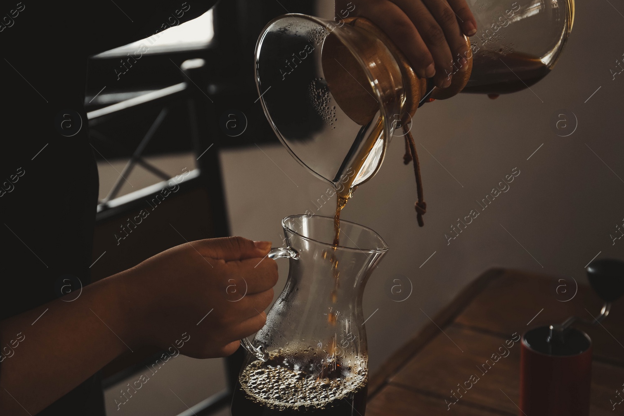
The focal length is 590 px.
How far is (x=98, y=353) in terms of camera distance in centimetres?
50

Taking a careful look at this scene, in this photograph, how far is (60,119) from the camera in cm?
58

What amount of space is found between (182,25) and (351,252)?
63 cm

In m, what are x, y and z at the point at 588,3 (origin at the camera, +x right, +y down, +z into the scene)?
(0.80, -0.59, 1.69)

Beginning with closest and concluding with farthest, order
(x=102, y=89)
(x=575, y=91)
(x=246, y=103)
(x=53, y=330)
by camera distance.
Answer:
1. (x=53, y=330)
2. (x=102, y=89)
3. (x=246, y=103)
4. (x=575, y=91)

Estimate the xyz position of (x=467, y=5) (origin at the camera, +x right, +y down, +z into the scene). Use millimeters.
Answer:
(140, -182, 529)

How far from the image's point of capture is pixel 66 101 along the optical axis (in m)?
0.59

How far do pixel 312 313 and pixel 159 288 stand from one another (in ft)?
0.45

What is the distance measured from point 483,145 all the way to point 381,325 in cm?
73

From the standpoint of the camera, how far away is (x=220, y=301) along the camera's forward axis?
53 centimetres

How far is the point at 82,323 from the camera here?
1.61 ft

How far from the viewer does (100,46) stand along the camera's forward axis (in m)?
0.63

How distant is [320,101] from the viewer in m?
0.56

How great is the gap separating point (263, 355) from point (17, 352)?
0.65ft

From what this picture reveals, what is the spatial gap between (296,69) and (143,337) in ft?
0.95

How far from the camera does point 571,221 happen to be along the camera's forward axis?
187cm

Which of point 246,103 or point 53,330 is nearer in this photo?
point 53,330

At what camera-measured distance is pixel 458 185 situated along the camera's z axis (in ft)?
6.10

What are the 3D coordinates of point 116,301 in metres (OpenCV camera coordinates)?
(-0.17, 0.08, 0.51)

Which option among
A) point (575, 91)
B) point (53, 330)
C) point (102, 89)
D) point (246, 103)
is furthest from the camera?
point (575, 91)

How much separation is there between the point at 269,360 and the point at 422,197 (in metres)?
0.23

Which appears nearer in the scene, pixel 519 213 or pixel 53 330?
pixel 53 330
